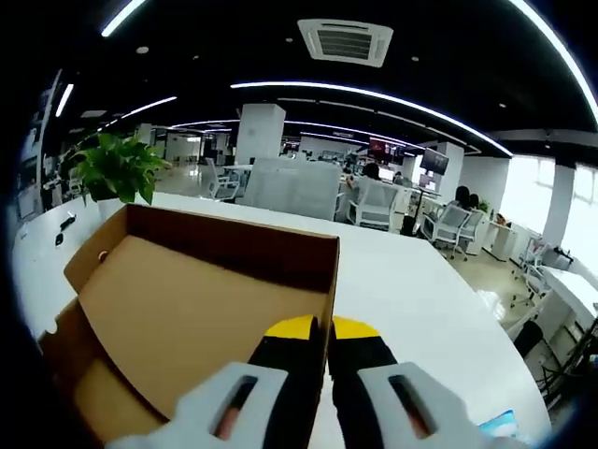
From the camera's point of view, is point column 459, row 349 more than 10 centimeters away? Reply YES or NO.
YES

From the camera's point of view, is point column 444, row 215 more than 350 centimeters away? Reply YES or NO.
NO

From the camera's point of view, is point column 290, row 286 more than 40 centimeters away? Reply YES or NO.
NO

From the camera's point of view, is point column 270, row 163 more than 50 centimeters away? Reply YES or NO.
YES

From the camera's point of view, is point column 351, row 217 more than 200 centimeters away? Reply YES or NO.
YES

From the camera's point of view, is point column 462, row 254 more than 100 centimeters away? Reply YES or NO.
YES

